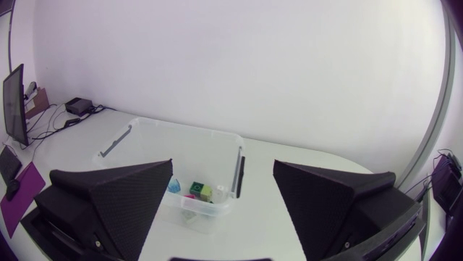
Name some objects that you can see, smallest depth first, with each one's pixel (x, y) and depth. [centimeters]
- green block: [206, 191], 37.9 cm
- clear plastic storage box: [212, 158], 38.3 cm
- green block: [195, 189], 39.2 cm

